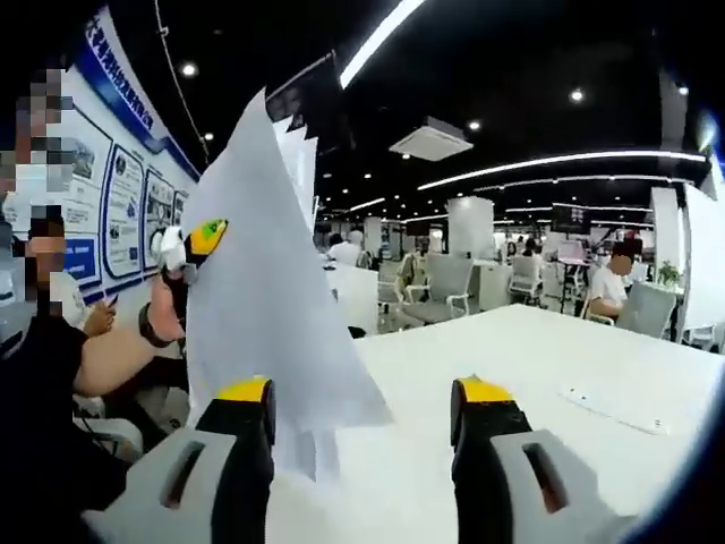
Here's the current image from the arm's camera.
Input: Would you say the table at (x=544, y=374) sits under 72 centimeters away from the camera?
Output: Yes
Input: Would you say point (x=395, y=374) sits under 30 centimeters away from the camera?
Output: No
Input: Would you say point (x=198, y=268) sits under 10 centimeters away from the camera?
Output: No
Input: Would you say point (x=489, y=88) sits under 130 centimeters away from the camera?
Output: No
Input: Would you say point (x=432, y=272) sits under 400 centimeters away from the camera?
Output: Yes
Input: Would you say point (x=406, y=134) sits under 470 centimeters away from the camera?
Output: Yes
